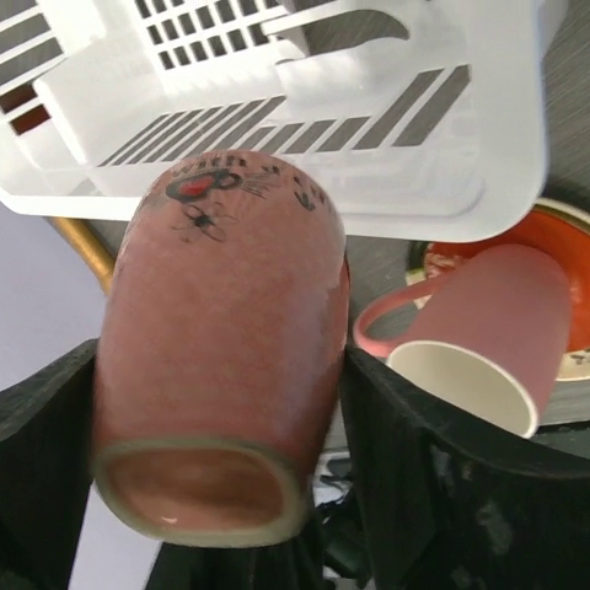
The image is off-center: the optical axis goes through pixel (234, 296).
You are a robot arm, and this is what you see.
> In the camera frame (x right, y down, z forward), what are the coordinates of the pink mug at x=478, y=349 if the origin is placed at the point where the gripper's fingertips meet? Use mm.
[123, 9, 110]
